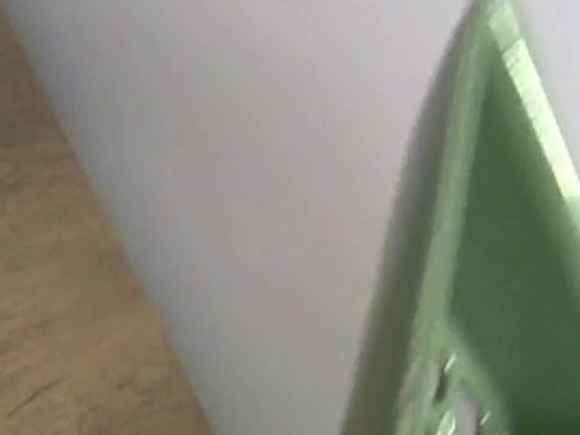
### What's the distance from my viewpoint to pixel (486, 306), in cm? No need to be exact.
About 10 centimeters

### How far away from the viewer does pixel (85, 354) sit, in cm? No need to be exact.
About 62 centimeters

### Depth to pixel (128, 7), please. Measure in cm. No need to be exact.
About 77 centimeters

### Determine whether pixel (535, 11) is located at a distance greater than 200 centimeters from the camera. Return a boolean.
False

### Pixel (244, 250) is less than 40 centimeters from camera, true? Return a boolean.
False

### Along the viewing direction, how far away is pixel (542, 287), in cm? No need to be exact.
About 10 centimeters

